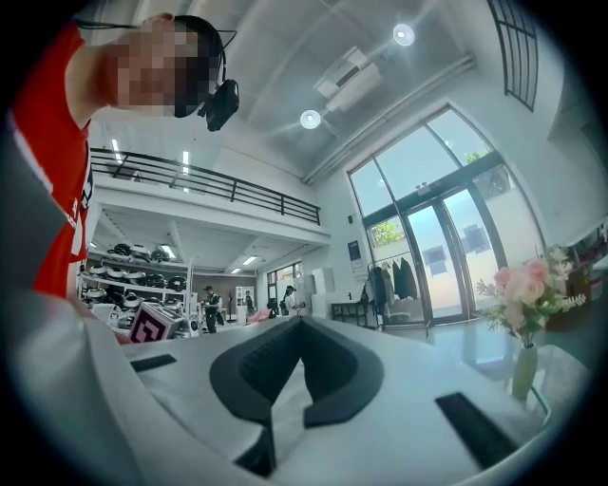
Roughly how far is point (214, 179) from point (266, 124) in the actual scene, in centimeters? 236.8 centimeters
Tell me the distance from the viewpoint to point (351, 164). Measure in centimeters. 407.3 centimeters or so.
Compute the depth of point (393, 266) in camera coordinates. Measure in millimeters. Around 2869 millimeters.
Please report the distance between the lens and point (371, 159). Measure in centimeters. Somewhere near 379.4 centimeters.
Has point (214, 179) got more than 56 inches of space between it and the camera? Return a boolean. true
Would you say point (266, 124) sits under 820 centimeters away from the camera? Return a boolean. true
